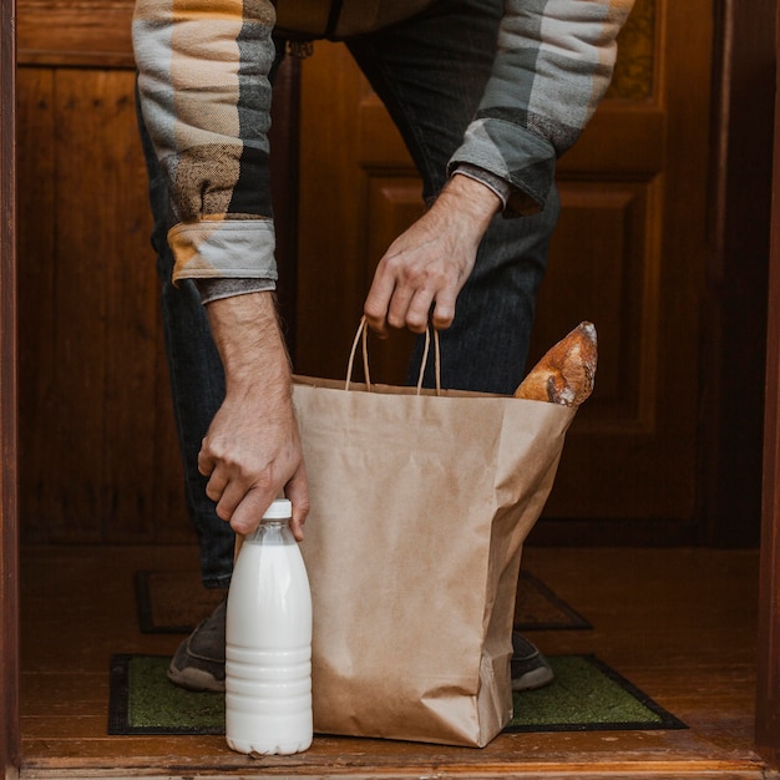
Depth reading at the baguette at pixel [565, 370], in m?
1.89 metres
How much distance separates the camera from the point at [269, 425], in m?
1.84 metres
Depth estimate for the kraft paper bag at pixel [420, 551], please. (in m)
1.86 metres
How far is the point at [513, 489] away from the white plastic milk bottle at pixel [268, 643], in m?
0.28 metres
